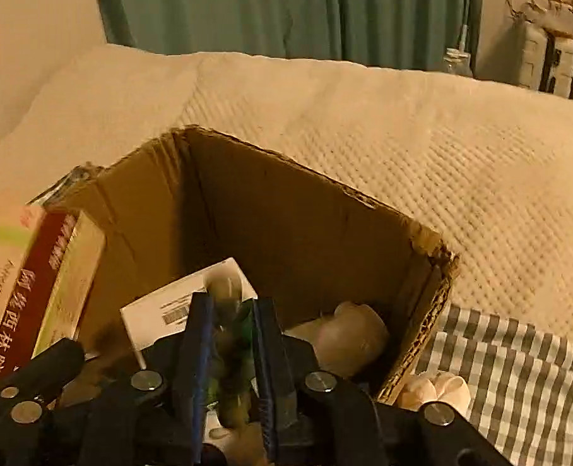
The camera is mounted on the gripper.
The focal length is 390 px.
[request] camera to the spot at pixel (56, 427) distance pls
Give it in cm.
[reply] 6.4 centimeters
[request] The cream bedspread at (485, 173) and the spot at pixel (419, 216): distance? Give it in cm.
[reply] 9.0 centimeters
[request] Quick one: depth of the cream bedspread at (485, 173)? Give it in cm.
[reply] 36.1 centimeters
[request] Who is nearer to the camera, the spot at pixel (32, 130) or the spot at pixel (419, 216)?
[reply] the spot at pixel (419, 216)
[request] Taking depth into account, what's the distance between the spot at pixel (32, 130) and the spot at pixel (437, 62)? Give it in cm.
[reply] 202.3 centimeters
